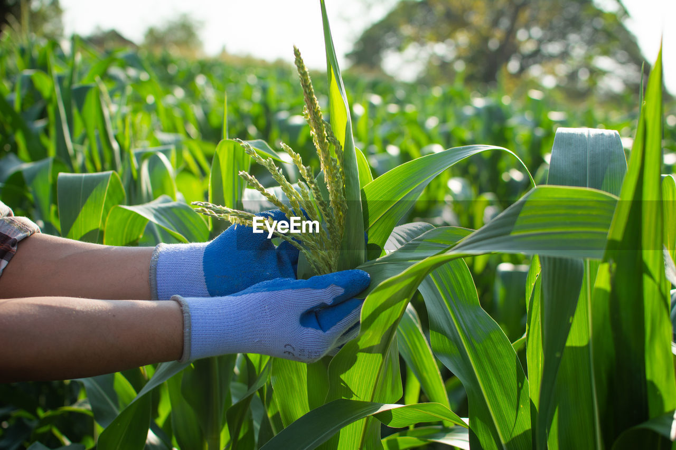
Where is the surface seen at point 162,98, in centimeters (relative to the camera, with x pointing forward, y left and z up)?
(412, 160, 115)

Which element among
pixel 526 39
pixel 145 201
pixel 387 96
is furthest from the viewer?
pixel 526 39

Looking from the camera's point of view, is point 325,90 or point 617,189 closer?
point 617,189

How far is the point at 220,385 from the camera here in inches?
43.6

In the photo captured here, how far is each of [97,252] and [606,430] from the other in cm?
102

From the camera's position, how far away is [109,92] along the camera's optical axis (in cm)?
339

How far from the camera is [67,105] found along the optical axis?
207 cm

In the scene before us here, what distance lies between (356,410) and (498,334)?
0.93 ft

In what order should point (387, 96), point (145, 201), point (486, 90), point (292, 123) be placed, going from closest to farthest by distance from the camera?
1. point (145, 201)
2. point (292, 123)
3. point (387, 96)
4. point (486, 90)

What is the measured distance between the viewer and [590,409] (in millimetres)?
641

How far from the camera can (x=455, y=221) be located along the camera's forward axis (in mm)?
2248

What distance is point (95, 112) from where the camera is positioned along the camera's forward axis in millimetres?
1844

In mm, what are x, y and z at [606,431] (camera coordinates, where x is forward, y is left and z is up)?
(604, -358, -276)

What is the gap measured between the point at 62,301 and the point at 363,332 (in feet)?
1.67

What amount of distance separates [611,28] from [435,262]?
32.3 meters

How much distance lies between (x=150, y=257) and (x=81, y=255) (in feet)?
0.51

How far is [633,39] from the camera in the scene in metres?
27.2

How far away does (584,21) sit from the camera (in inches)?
1104

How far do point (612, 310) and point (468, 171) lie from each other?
2.71 meters

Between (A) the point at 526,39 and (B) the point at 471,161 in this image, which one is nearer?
(B) the point at 471,161

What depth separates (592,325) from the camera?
56cm

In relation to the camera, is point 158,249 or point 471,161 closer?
point 158,249

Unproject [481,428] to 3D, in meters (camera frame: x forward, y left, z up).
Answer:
(0.79, -0.25, -0.36)
